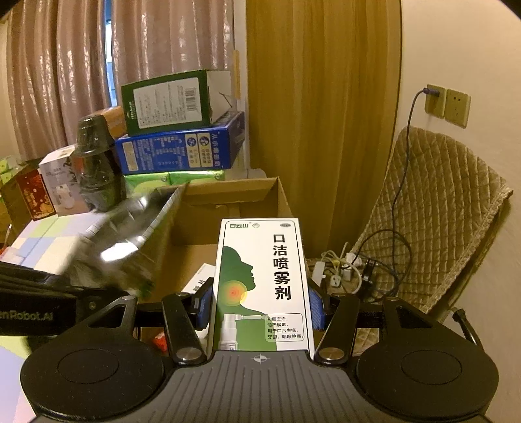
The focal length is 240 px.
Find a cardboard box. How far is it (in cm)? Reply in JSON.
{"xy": [185, 100], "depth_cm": 42.3}
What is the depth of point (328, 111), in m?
0.65
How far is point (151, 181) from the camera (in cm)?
52.1
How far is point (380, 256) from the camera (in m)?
0.71
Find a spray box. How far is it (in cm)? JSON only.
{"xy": [261, 309], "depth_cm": 10.9}
